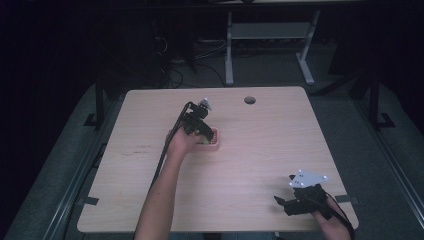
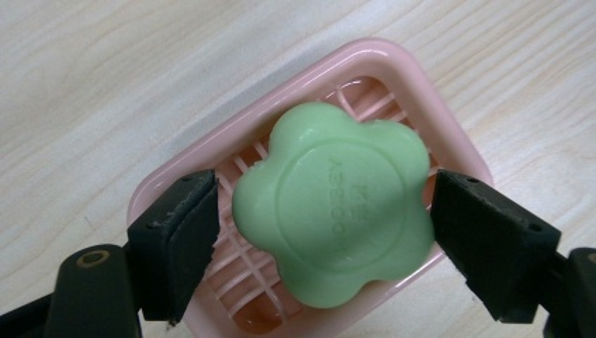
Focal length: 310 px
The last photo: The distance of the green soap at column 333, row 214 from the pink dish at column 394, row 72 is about 6.2 cm.
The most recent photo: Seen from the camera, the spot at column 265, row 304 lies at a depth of 12.4 cm.
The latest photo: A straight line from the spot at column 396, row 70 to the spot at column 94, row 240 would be 14.9 cm long.
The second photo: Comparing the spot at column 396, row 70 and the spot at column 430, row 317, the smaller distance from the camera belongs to the spot at column 396, row 70.
